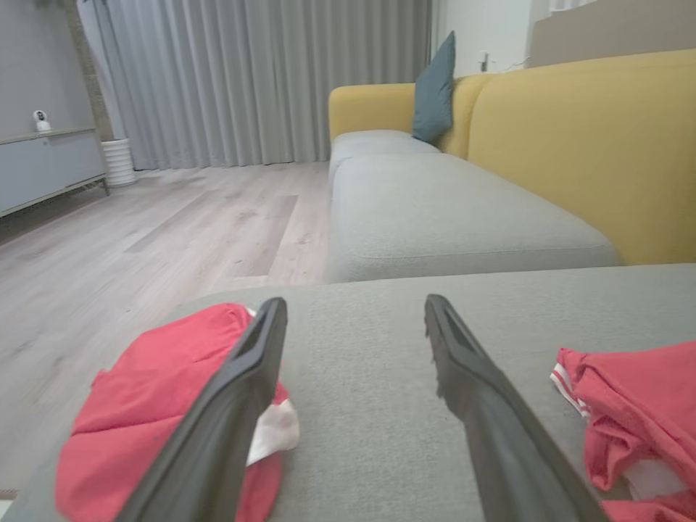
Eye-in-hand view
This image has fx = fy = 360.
Prompt: At what distance from the camera does the spot at pixel column 135, row 199 appear in m? Number only.
Response: 2.59

Prompt: Work out how much farther the spot at pixel column 314, row 32 lies from the camera than the spot at pixel column 143, row 221 does. Use m. Number only.
Response: 1.24

Prompt: What distance is the spot at pixel column 544, row 212 from the camera at in m? Number only.
Response: 0.79

Prompt: I want to know how far the spot at pixel column 225, row 168 is from the camera. Use m. Number only.
Response: 3.58

Prompt: Verify: the spot at pixel column 125, row 438 has smaller depth from the camera than the spot at pixel column 255, row 155.
Response: yes

Prompt: Not the pixel distance, the real one: how far is the spot at pixel column 225, row 168 from the spot at pixel column 135, row 199 in m? Number only.
Response: 1.15

Prompt: what's the real distance the spot at pixel column 143, row 221 to the spot at pixel column 125, row 438
Use m. Number only.
Response: 2.19

